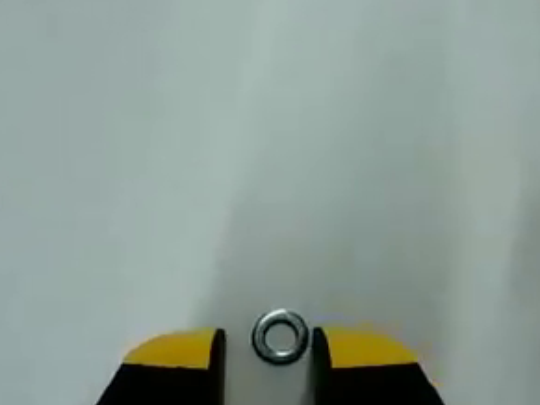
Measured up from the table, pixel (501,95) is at 0.0 centimetres.
